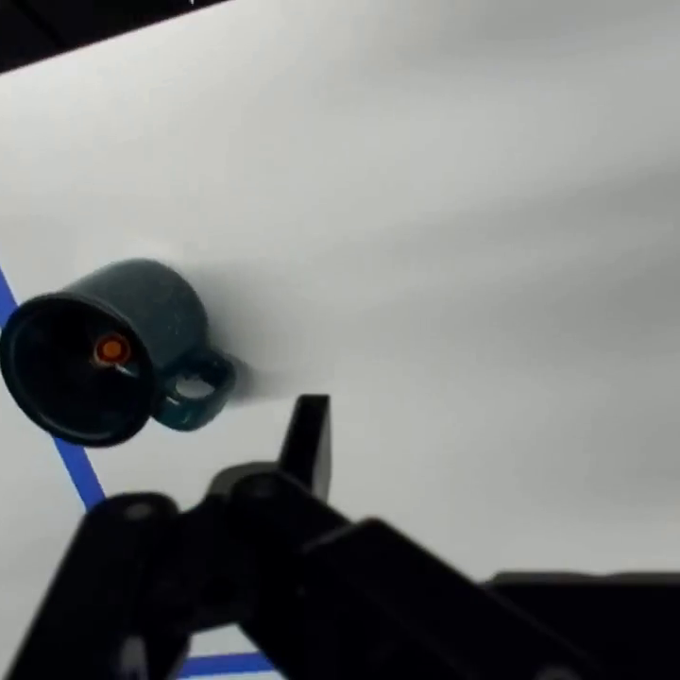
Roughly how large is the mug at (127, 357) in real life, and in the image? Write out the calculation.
Actual span ≈ 13.1 cm
Opposite edges: (18, 405), (207, 323)
Span in the image = sqrt((207 - 18)^2 + (405 - 323)^2) = 206 px
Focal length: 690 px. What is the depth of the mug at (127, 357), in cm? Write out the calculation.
Depth = focal length * actual span / span in the image = 690 * 13.1 / 206 = 43.9 cm
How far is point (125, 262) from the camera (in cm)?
49.0
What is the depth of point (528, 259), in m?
0.450
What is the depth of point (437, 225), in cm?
45.0
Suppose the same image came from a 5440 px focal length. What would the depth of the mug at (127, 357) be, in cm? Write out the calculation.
Depth = focal length * actual span / span in the image = 5440 * 13.1 / 206 = 345.9 cm
